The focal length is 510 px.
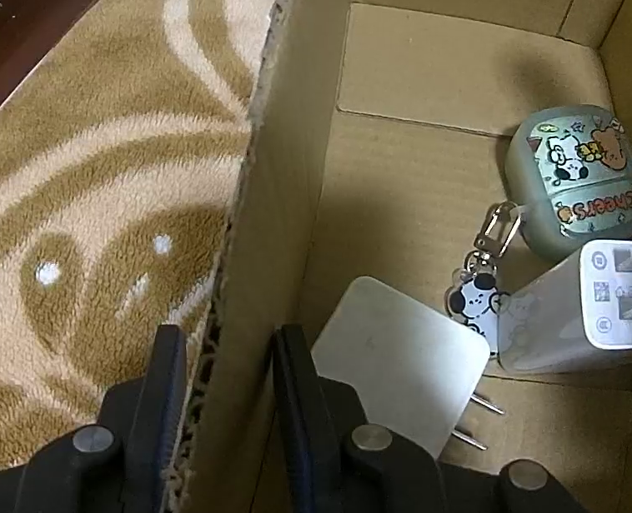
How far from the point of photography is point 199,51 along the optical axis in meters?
0.243

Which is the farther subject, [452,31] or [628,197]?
[452,31]

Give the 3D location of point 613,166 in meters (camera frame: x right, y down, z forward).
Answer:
(0.113, -0.030, 0.168)

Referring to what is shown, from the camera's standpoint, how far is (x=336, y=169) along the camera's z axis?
0.198 meters

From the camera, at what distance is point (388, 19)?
22.7 cm

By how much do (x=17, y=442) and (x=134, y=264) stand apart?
0.089 metres

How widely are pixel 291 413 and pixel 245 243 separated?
1.24 inches

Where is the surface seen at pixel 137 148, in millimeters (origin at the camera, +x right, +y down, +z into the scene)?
(-81, -49, 220)

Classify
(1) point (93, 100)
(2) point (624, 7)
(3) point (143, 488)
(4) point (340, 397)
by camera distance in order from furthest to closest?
(1) point (93, 100), (2) point (624, 7), (4) point (340, 397), (3) point (143, 488)

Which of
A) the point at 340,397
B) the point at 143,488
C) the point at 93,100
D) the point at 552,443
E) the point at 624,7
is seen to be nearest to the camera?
the point at 143,488

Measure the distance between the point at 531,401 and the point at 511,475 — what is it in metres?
0.102

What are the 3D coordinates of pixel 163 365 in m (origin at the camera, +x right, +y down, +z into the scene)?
(-0.029, 0.022, 0.096)

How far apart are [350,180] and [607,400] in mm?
132

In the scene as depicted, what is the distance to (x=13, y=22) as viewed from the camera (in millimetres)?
851

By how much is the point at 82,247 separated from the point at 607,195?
0.209m

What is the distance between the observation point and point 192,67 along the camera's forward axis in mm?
239

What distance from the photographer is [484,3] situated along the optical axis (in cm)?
21.6

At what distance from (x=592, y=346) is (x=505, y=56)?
0.155 metres

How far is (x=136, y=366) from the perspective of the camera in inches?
7.23

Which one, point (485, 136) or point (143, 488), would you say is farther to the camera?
point (485, 136)

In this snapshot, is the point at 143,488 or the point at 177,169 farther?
the point at 177,169

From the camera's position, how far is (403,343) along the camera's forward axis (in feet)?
0.498

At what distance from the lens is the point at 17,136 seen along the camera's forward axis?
0.747 ft
